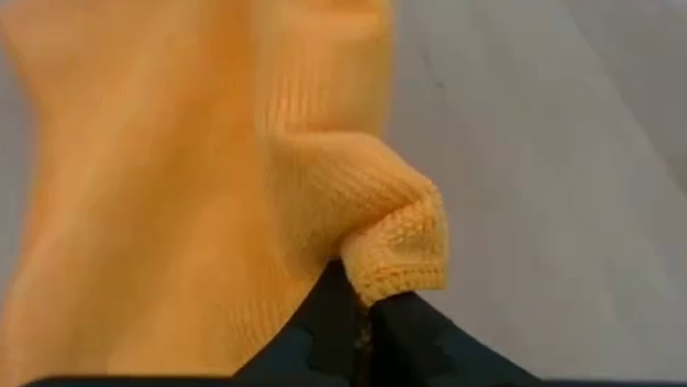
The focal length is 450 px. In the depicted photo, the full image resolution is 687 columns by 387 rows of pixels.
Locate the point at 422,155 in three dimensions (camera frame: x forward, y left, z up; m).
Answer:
(0.184, -0.031, 0.015)

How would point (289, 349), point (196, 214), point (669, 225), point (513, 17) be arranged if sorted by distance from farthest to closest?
point (513, 17) → point (669, 225) → point (196, 214) → point (289, 349)

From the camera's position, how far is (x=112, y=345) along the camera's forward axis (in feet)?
0.431

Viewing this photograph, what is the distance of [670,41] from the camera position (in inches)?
8.93

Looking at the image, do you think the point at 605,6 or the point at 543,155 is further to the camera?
the point at 605,6

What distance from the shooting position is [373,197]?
9.9 cm

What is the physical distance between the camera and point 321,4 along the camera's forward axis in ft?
0.461

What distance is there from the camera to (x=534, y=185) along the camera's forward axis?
183mm

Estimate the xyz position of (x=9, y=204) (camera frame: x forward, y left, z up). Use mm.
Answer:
(157, 124, -4)

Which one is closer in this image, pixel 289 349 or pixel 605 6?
pixel 289 349

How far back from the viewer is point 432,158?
0.184 meters

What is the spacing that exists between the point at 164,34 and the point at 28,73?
0.191 ft

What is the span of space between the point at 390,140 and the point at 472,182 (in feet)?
0.119

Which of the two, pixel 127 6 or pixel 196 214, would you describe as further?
pixel 127 6

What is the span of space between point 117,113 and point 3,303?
2.97 inches

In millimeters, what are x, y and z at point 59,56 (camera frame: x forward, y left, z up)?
(176, 114, 55)

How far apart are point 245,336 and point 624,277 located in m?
0.136

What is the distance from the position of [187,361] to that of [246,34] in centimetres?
12.0

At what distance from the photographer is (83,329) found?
0.129m

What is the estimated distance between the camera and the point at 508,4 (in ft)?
0.753

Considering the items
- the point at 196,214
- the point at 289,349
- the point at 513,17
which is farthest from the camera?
the point at 513,17

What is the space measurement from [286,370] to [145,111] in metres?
0.129

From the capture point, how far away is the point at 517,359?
0.150 meters
